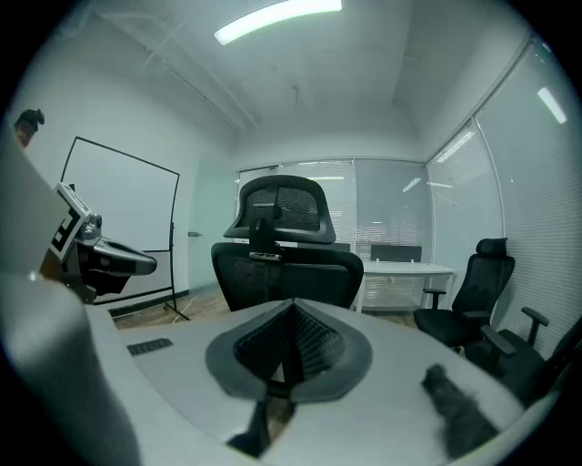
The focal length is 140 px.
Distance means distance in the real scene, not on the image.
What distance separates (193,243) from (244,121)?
118.34 inches

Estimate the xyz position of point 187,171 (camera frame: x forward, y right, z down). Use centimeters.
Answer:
(188.3, -179.2, -103.8)

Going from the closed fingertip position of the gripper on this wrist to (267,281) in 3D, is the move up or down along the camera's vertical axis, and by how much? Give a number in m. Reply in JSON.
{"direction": "down", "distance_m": 0.096}

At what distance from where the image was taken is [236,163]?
9.281 feet

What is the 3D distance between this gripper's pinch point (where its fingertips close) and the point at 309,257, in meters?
0.260

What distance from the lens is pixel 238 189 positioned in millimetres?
2841

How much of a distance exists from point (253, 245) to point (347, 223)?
6.550 feet

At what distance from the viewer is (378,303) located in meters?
1.895

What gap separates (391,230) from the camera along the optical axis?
187.1 centimetres

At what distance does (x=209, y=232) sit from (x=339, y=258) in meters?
2.581

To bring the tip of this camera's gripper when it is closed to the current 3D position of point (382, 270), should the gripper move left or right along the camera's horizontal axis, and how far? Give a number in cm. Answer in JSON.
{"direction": "right", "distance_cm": 101.4}

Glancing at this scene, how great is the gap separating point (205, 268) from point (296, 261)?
254.7cm

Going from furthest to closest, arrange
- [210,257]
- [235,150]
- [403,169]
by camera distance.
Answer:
1. [235,150]
2. [210,257]
3. [403,169]

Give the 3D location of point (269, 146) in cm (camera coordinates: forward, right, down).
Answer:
(261.0, -50.0, -183.6)

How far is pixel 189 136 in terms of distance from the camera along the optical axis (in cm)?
180.5

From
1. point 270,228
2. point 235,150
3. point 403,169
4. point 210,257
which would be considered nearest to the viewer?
point 270,228

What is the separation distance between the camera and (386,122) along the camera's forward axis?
190.2cm

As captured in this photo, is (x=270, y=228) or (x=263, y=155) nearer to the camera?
(x=270, y=228)

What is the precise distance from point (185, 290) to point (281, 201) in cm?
256.5

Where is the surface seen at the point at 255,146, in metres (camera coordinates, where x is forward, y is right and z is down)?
(2.711, -0.828, -1.906)

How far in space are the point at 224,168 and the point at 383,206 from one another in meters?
3.062

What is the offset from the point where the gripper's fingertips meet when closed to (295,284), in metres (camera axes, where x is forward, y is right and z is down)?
(0.276, 0.012, 0.097)

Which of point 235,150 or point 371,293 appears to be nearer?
point 371,293

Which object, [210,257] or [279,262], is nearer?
[279,262]

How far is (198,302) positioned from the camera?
184.8cm

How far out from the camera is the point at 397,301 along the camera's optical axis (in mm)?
1798

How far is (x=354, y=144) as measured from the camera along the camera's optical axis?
209.9 cm
